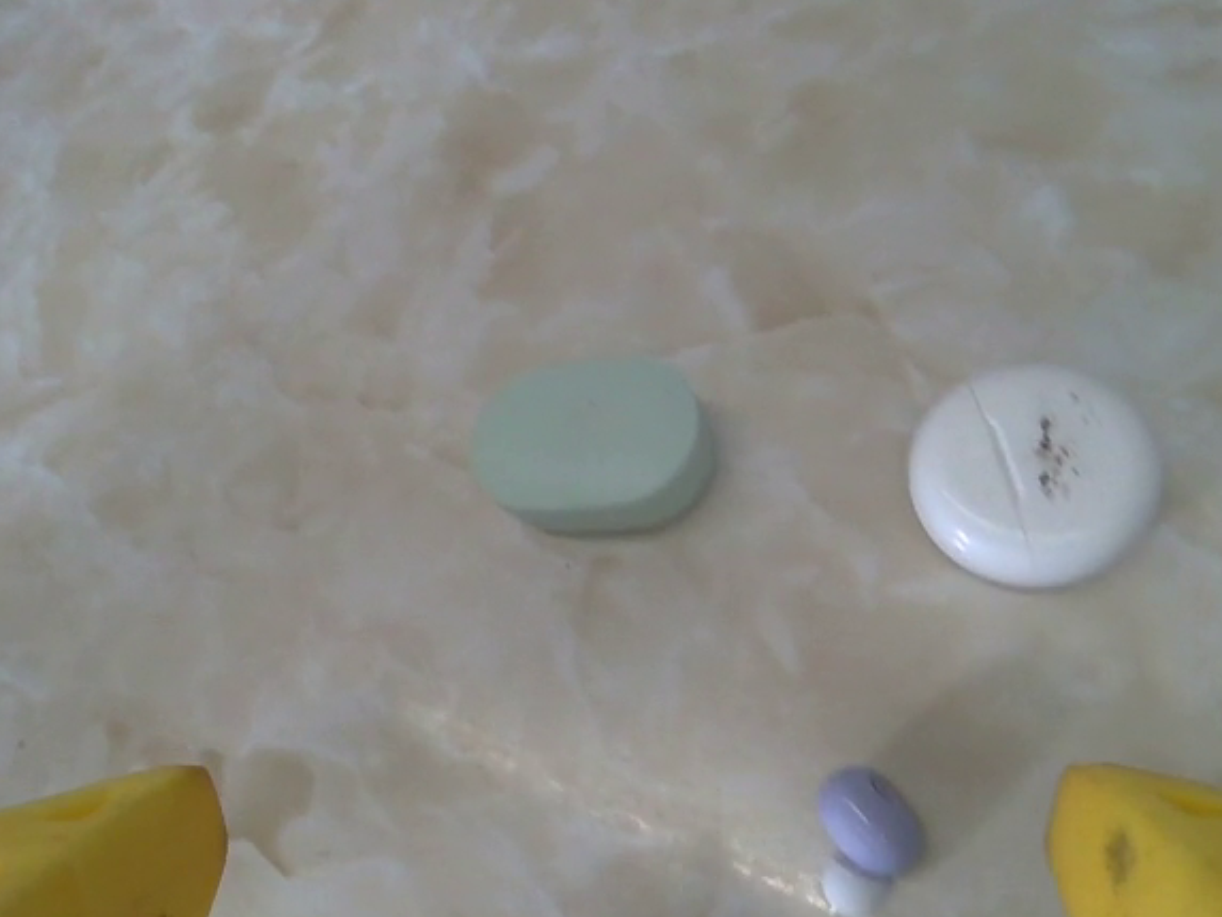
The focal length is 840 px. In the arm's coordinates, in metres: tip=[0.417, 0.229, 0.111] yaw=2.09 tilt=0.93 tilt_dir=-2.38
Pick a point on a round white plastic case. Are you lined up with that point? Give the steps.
Round white plastic case: at (1033, 478)
Going straight down, the gripper lands at: (777, 846)
Error right in the picture ≈ 0.062 m
Error up in the picture ≈ 0.067 m
Picture right, in the arm's axes = (cos(yaw), sin(yaw)) = (cos(2.09), sin(2.09)) = (-0.496, 0.868)
Picture up, in the arm's axes = (-sin(yaw), cos(yaw)) = (-0.868, -0.496)
Move = error right × picture right + error up × picture up = 0.062 × (-0.496, 0.868) + 0.067 × (-0.868, -0.496) = (-0.089, 0.021) m
Target = tip + move = (0.417, 0.229) + (-0.089, 0.021) = (0.328, 0.250) m
Distance to move = √((-0.089)² + 0.021²) = 0.091 m
Lined up (within 0.02 m)? 0.091 ≥ 0.02, so no
